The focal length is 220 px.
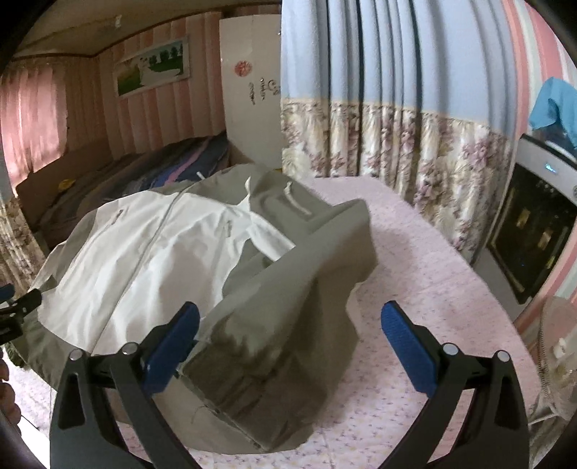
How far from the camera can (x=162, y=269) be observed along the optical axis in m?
0.275

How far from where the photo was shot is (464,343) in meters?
0.187

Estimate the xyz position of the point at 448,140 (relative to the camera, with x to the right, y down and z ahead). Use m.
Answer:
(0.555, -0.339, 0.573)

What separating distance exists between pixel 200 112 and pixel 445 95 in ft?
10.103

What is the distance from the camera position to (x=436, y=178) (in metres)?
0.654

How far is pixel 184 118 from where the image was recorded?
8.604ft

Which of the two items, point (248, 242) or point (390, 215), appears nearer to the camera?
point (248, 242)

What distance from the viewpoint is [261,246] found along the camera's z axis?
1.101ft

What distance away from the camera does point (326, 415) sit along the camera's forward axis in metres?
0.157

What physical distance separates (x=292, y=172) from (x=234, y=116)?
207.9cm

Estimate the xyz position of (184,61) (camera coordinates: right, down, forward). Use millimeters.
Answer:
(-1471, -2449, 2101)

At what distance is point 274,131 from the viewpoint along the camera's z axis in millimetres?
2436

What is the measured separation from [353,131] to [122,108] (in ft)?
11.845

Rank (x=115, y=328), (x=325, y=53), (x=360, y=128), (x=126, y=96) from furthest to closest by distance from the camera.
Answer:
(x=126, y=96) → (x=360, y=128) → (x=325, y=53) → (x=115, y=328)

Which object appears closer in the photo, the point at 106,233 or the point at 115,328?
the point at 115,328

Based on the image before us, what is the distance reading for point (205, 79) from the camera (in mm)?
2341

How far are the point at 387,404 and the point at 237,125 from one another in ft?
8.953
